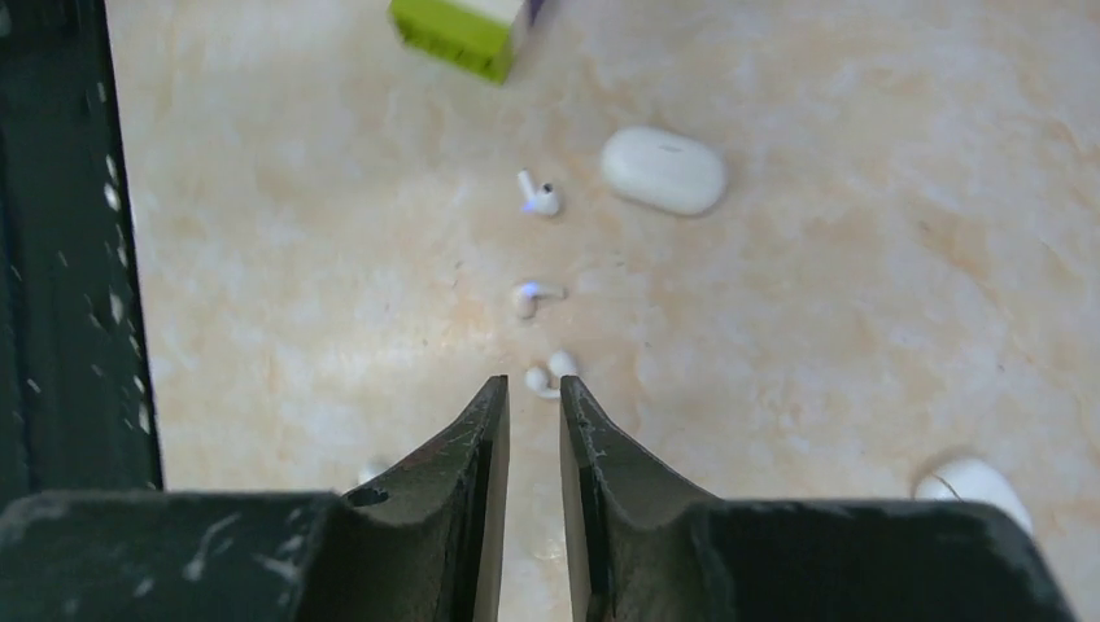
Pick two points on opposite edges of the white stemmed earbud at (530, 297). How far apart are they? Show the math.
Real size ≈ 2.5 cm
Opposite edges: (513, 307), (554, 284)
Size in pixels = √((554 - 513)² + (307 - 284)²) = 47 px
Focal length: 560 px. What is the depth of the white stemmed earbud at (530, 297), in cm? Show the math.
Depth = focal length × real size / size in pixels = 560 × 2.5 / 47 = 29.8 cm
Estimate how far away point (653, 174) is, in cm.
28.7
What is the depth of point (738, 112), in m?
0.32
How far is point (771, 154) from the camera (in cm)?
31.4
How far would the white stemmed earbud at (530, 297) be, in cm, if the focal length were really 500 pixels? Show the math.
Depth = focal length × real size / size in pixels = 500 × 2.5 / 47 = 26.6 cm
